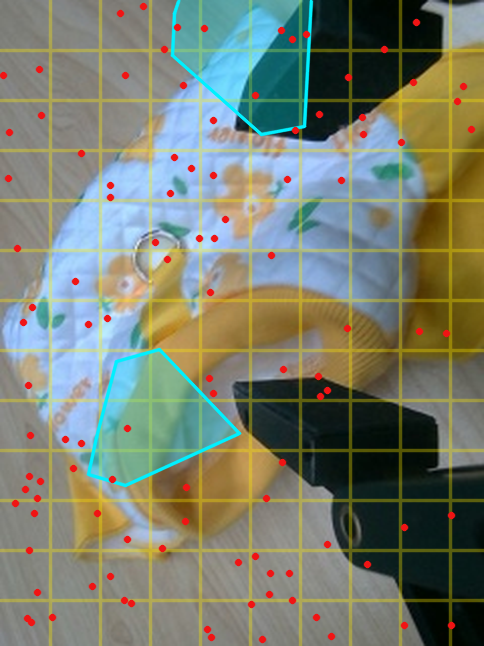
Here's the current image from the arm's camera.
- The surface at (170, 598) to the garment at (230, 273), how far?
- 16.5 cm
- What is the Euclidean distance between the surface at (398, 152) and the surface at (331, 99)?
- 5.5 cm
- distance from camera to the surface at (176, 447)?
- 16.4 cm
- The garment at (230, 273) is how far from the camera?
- 14.1 cm
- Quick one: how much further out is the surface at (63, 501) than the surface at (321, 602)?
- 7.6 cm
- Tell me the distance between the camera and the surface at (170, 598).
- 21.1 cm
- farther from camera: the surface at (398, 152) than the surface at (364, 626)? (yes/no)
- no
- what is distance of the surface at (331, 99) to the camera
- 8.2 cm
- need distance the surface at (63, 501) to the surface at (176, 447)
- 12.7 cm
